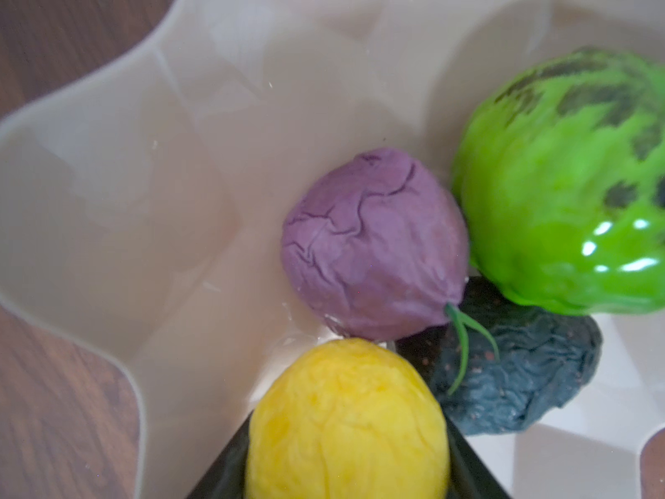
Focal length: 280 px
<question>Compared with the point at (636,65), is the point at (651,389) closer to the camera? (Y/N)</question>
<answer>N</answer>
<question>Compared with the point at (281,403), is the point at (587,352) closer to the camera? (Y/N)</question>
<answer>N</answer>
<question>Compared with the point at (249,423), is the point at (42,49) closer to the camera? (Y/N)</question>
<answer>N</answer>
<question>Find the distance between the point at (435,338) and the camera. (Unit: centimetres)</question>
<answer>9.3 centimeters</answer>
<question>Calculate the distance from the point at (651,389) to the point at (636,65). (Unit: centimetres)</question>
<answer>13.1 centimeters</answer>
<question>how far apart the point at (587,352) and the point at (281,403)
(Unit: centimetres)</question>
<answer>10.7 centimeters</answer>
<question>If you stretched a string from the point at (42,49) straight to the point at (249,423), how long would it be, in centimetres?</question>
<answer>13.6 centimeters</answer>
